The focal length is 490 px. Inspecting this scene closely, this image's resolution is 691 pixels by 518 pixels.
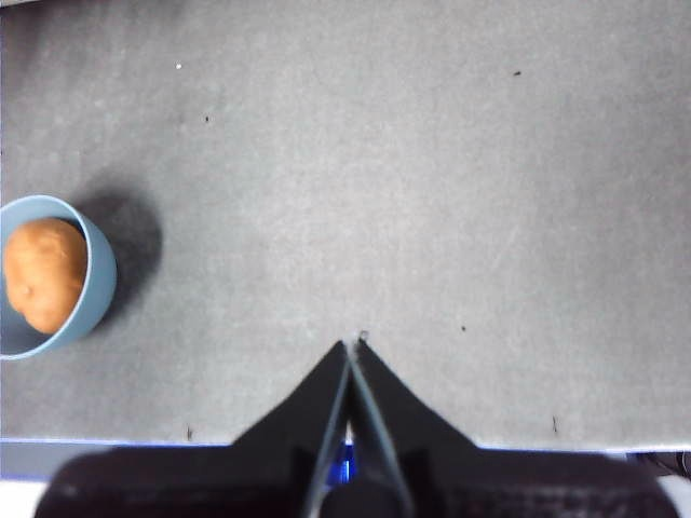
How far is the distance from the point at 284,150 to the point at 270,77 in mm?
68

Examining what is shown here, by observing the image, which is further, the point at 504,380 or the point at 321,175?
the point at 321,175

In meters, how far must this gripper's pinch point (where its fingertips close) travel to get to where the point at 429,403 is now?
0.203

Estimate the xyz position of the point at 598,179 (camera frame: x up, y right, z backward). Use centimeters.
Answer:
(5.1, 16.1, -32.2)

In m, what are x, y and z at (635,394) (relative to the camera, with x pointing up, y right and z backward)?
(-0.082, 0.167, -0.290)

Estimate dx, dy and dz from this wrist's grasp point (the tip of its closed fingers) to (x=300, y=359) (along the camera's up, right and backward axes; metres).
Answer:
(-0.047, -0.038, -0.212)

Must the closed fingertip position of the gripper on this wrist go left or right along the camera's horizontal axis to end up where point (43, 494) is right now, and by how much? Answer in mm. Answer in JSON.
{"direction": "left", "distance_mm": 34}

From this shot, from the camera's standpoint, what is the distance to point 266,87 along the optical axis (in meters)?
0.403

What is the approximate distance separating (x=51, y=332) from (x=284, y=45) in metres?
0.287

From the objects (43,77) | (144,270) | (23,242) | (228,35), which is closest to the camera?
(23,242)

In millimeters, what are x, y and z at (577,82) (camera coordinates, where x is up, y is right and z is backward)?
(121, 155, -340)

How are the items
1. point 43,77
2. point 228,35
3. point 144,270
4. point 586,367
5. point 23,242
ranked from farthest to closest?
point 43,77, point 228,35, point 144,270, point 23,242, point 586,367

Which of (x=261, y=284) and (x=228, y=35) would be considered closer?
(x=261, y=284)

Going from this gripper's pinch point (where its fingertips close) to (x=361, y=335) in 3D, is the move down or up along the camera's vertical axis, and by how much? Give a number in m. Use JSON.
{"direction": "down", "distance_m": 0.029}

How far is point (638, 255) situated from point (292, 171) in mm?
247

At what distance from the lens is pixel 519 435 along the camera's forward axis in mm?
301

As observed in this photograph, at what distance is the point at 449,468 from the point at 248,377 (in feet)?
1.037

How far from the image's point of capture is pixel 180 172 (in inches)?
15.97

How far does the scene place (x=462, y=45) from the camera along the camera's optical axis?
0.367 metres

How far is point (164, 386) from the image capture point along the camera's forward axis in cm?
36.8

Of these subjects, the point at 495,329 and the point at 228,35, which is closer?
the point at 495,329

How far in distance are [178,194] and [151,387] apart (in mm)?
154

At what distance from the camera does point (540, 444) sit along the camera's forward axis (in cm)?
29.7

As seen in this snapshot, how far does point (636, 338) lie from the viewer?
0.297 metres

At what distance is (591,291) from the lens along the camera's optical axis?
1.012ft

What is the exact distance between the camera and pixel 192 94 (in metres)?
0.420

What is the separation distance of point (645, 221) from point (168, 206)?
0.349 meters
